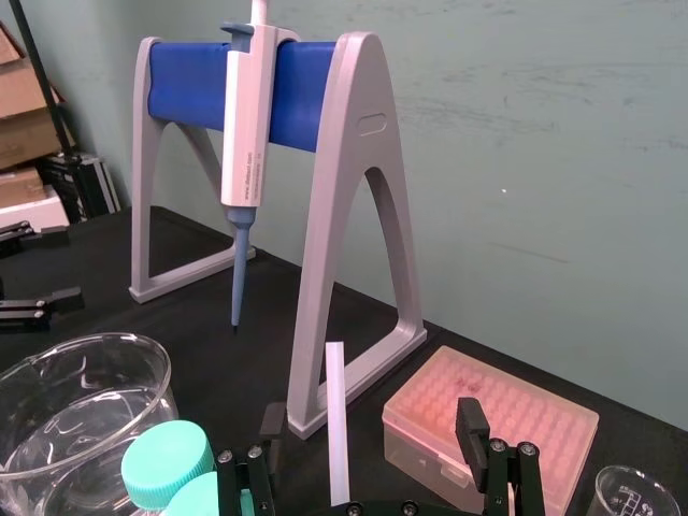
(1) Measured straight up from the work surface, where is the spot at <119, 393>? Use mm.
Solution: The spot at <119, 393> is 81 millimeters above the work surface.
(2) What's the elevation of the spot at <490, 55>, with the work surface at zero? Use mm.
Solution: Measured up from the work surface, the spot at <490, 55> is at 239 millimeters.
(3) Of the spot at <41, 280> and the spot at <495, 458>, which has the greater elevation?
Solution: The one that's higher is the spot at <495, 458>.
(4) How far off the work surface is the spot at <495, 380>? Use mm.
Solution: The spot at <495, 380> is 52 millimeters above the work surface.
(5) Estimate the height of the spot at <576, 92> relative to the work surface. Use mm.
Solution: The spot at <576, 92> is 199 millimeters above the work surface.
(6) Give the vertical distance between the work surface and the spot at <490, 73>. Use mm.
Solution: Relative to the work surface, the height of the spot at <490, 73> is 216 millimeters.
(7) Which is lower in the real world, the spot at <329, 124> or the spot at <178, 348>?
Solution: The one that's lower is the spot at <178, 348>.
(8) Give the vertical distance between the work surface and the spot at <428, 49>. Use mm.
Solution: The spot at <428, 49> is 244 millimeters above the work surface.
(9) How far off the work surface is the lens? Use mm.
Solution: The lens's height over the work surface is 272 millimeters.
